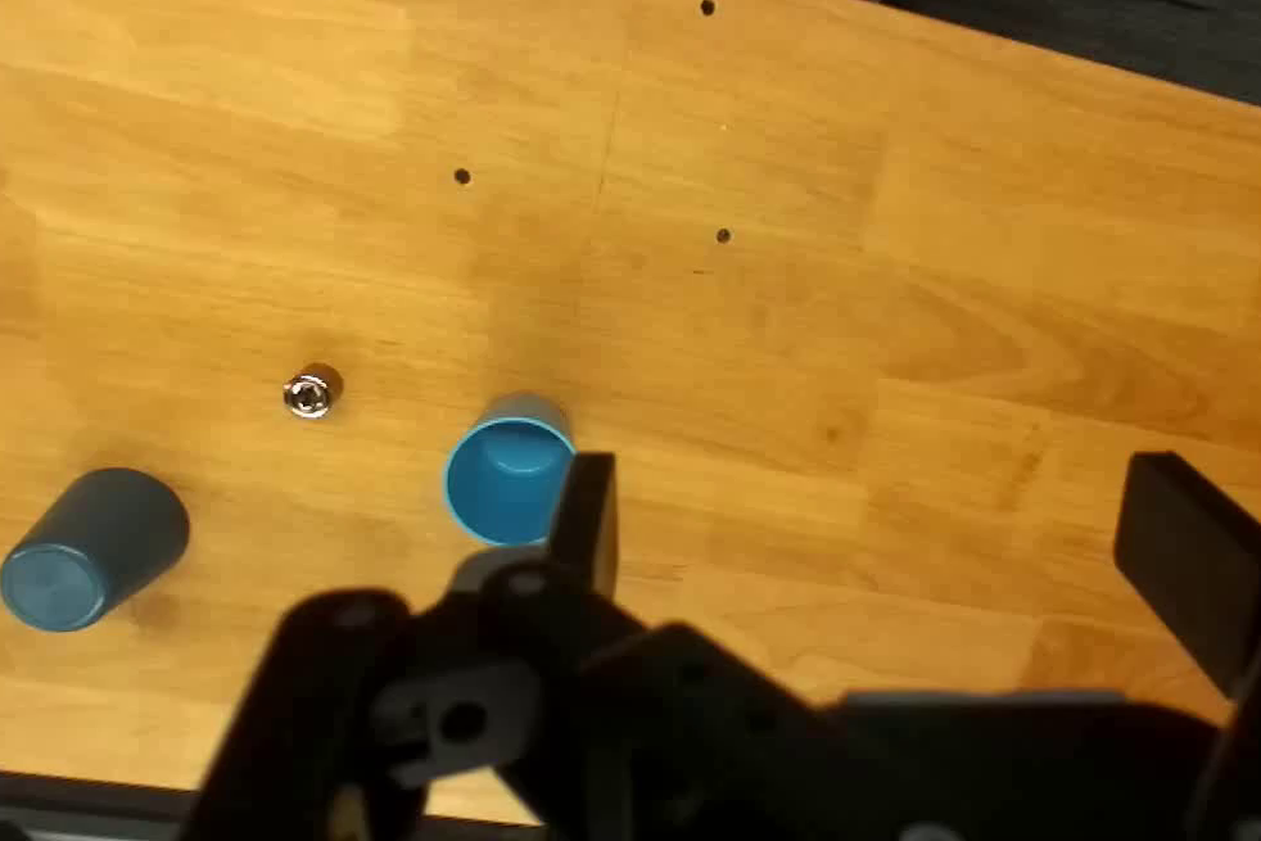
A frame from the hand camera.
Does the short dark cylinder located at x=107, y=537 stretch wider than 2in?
yes
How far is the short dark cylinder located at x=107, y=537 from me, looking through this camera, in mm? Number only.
536
